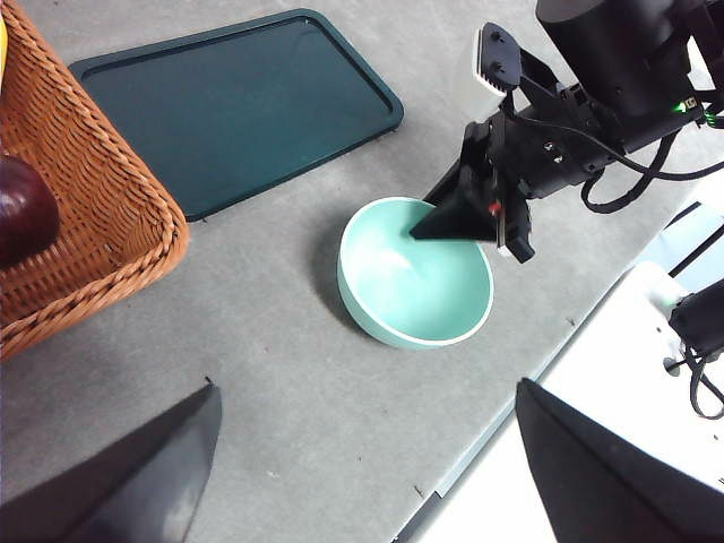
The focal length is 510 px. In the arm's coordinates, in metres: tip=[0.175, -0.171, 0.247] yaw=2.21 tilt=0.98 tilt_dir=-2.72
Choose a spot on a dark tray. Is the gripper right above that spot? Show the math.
Dark tray: pixel (232, 110)
Spot straight below the gripper: (256, 528)
Gap right in the picture ≈ -0.061 m
Gap up in the picture ≈ 0.320 m
Picture right, in the arm's axes = (cos(yaw), sin(yaw)) = (cos(2.21), sin(2.21)) = (-0.597, 0.803)
Picture up, in the arm's axes = (-sin(yaw), cos(yaw)) = (-0.803, -0.597)
Move = gap right · picture right + gap up · picture up = -0.061 · (-0.597, 0.803) + 0.320 · (-0.803, -0.597) = (-0.221, -0.240) m
Goal = tip + move = (0.175, -0.171) + (-0.221, -0.240) = (-0.046, -0.411) m
Length of the move = √((-0.221)² + (-0.240)²) = 0.326 m
Lined up (within 0.02 m)? 0.326 ≥ 0.02, so no
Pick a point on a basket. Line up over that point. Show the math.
Basket: pixel (125, 231)
Spot straight below the gripper: (256, 528)
Gap right in the picture ≈ -0.109 m
Gap up in the picture ≈ 0.164 m
Picture right, in the arm's axes = (cos(yaw), sin(yaw)) = (cos(2.21), sin(2.21)) = (-0.597, 0.803)
Picture up, in the arm's axes = (-sin(yaw), cos(yaw)) = (-0.803, -0.597)
Move = gap right · picture right + gap up · picture up = -0.109 · (-0.597, 0.803) + 0.164 · (-0.803, -0.597) = (-0.067, -0.185) m
Goal = tip + move = (0.175, -0.171) + (-0.067, -0.185) = (0.108, -0.356) m
Length of the move = √((-0.067)² + (-0.185)²) = 0.197 m
Lined up already (within 0.02 m)? 0.197 ≥ 0.02, so no
